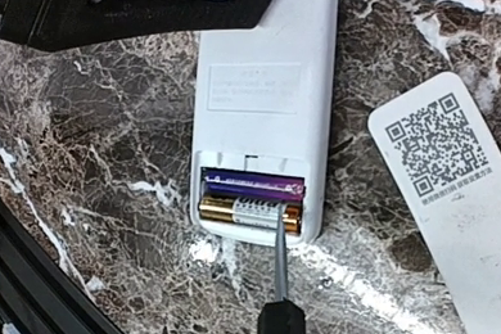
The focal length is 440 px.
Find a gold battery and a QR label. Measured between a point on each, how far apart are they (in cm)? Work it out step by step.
Gold battery: at (244, 211), depth ≈ 16.9 cm
QR label: at (438, 147), depth ≈ 13.2 cm
Difference in the image plane ≈ 6.7 cm
Depth difference = 16.9 − 13.2 = 3.7 cm
Total distance = √(difference in the image plane² + depth difference²) = √(6.7² + 3.7²) = 7.7 cm
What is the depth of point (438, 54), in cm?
14.7
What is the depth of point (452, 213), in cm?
13.2
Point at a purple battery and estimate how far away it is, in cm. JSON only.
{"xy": [221, 181], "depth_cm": 17.1}
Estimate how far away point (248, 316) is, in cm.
19.2
